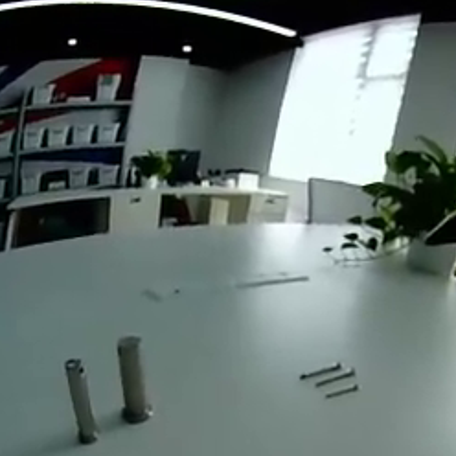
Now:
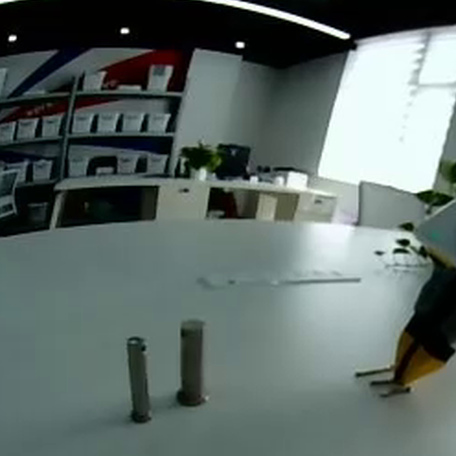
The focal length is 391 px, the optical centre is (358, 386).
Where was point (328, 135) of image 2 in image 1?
[277, 134]
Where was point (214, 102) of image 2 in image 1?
[162, 108]
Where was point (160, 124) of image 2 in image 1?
[110, 134]
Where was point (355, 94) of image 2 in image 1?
[303, 91]
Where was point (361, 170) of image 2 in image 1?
[310, 166]
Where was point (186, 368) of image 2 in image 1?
[127, 385]
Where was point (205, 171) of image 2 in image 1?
[155, 179]
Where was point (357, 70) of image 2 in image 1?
[304, 67]
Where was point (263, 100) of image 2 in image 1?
[212, 103]
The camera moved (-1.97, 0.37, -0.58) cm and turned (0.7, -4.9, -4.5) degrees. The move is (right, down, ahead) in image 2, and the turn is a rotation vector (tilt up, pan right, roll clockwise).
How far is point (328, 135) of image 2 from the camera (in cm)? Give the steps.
Same point in image 1: (277, 134)
Lens distortion: too large to triangulate
Depth by eye ≈ 378.0 cm
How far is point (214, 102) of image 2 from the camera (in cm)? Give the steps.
Same point in image 1: (162, 108)
Lens distortion: too large to triangulate
Depth by eye ≈ 390.5 cm
